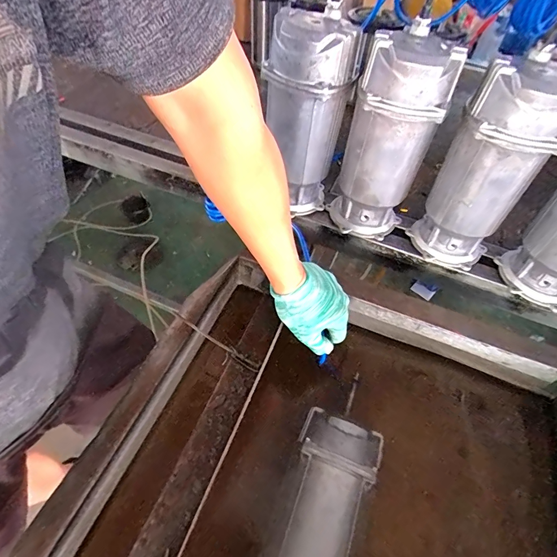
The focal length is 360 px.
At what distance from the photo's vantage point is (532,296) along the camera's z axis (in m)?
0.598

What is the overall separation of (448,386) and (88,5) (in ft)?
2.145

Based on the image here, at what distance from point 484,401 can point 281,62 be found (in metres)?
0.616

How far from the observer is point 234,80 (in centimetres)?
28.1

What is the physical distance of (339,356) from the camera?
0.632m

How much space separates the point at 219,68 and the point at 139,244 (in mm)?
1517

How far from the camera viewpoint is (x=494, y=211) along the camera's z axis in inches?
21.37

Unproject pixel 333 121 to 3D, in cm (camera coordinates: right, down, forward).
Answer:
(8.6, -24.5, 56.3)

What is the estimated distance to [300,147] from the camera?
594 mm

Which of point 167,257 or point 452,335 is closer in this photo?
point 452,335

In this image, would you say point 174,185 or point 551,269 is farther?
point 174,185

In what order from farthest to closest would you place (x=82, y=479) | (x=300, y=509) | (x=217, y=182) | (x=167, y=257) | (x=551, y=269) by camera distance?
(x=167, y=257) > (x=551, y=269) > (x=300, y=509) > (x=82, y=479) > (x=217, y=182)

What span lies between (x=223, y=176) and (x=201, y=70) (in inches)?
3.79

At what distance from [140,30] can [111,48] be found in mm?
23

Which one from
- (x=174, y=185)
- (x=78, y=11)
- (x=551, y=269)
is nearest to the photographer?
(x=78, y=11)

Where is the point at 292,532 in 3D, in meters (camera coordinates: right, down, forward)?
(0.018, 0.325, 0.462)

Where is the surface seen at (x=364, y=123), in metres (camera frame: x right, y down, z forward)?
(0.127, -0.228, 0.530)

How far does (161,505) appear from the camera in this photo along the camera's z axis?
0.381m

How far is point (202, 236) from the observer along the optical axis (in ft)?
5.854

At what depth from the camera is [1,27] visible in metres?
0.174

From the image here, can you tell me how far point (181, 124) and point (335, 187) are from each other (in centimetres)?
47.6

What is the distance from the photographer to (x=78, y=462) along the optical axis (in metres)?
0.406

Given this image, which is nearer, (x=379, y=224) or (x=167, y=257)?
(x=379, y=224)
